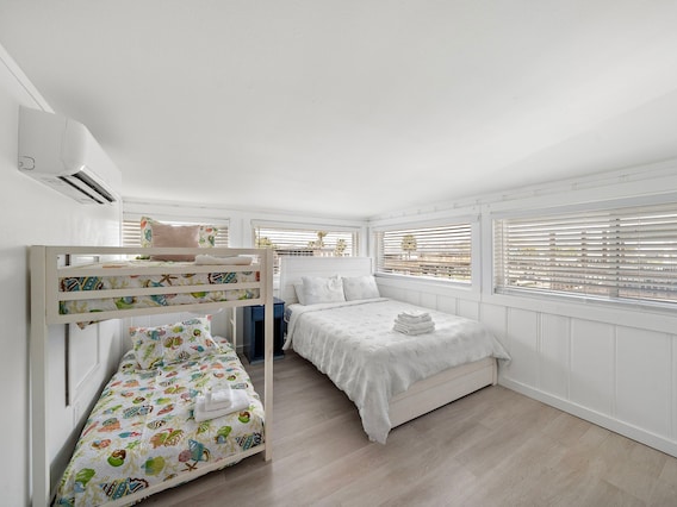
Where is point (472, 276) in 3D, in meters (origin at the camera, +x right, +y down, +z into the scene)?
(1.62, 0.28, 3.03)

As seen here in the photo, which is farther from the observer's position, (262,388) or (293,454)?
(262,388)

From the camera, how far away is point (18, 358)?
1.14m

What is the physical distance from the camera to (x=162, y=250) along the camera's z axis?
146cm

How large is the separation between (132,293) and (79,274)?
23 centimetres

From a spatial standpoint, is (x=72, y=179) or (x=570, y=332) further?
(x=570, y=332)

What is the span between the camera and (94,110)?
53.3 inches

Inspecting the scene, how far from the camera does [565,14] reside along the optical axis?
73 centimetres

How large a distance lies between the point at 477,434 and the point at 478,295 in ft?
4.81

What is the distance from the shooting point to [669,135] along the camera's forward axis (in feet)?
4.58

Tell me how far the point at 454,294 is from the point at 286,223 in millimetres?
2692

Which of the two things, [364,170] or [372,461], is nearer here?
[372,461]

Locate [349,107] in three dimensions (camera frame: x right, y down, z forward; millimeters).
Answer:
(62, -710, 1260)

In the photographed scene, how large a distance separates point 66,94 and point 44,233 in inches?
26.1

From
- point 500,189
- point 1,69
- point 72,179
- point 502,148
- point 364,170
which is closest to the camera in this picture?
point 1,69

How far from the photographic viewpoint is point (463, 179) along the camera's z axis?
238 cm

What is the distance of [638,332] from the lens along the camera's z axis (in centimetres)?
188

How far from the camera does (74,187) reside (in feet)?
4.65

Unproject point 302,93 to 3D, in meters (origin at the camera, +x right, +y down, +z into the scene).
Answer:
(-0.15, -0.71, 1.16)

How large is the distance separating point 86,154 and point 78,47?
477mm

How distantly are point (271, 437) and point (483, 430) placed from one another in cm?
163

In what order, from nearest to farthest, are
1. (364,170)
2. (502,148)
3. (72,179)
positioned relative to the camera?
(72,179) → (502,148) → (364,170)

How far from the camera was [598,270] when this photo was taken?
7.01 feet
